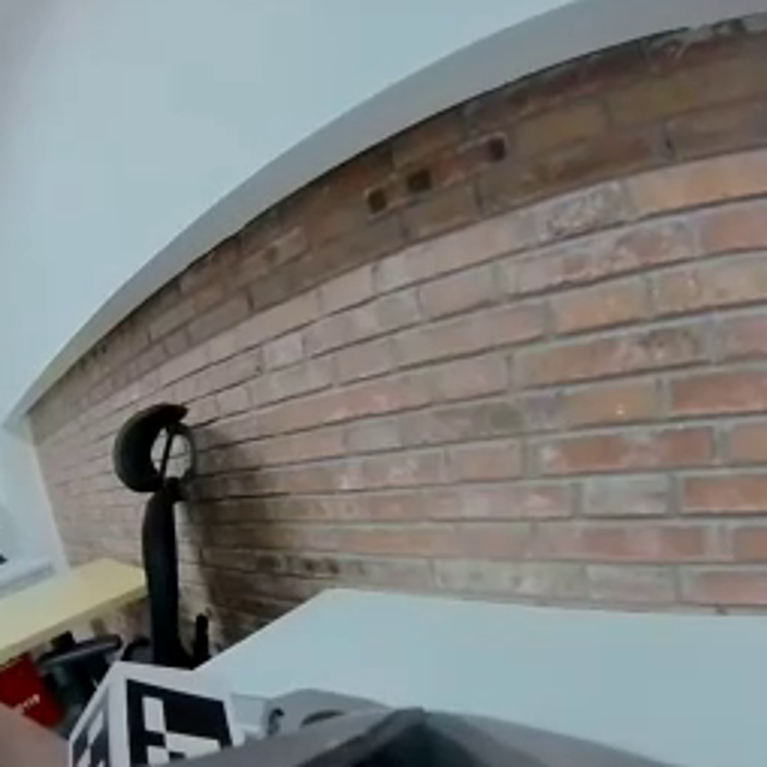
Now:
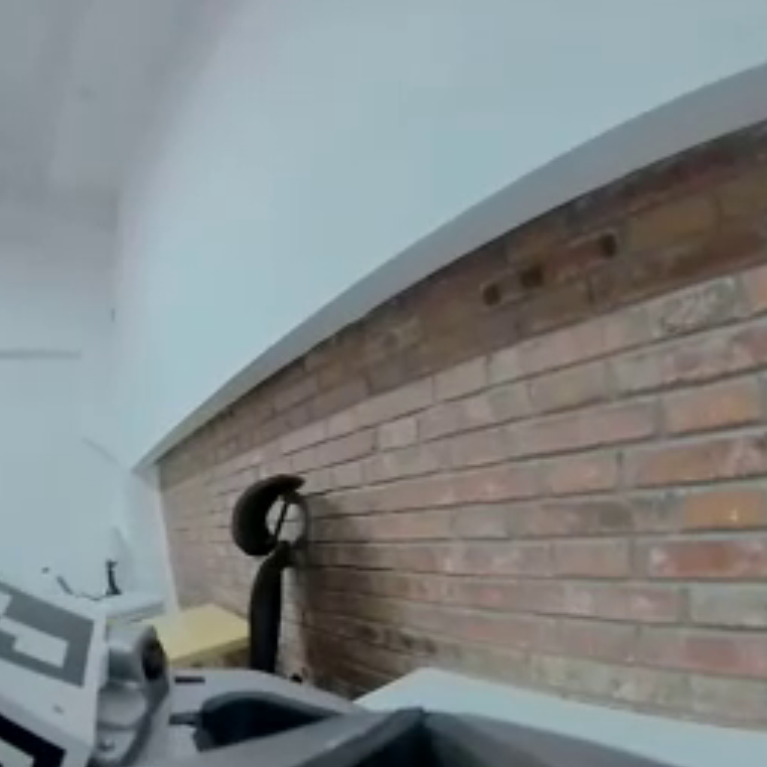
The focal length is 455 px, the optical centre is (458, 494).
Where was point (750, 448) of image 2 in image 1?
[635, 346]
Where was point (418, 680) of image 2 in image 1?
[324, 603]
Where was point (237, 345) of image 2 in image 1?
[106, 270]
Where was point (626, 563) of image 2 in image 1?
[519, 463]
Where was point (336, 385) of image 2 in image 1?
[215, 305]
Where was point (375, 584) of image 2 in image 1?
[272, 511]
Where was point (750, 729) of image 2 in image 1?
[646, 612]
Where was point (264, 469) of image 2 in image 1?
[143, 403]
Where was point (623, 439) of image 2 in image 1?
[512, 341]
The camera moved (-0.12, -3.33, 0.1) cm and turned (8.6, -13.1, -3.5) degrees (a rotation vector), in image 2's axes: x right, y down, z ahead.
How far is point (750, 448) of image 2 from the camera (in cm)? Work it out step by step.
Match in image 1: (635, 346)
Lens distortion: too large to triangulate
Estimated depth ≈ 45.0 cm
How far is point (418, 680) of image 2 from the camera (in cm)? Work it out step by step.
Match in image 1: (324, 603)
Lens distortion: too large to triangulate
Estimated depth ≈ 78.1 cm
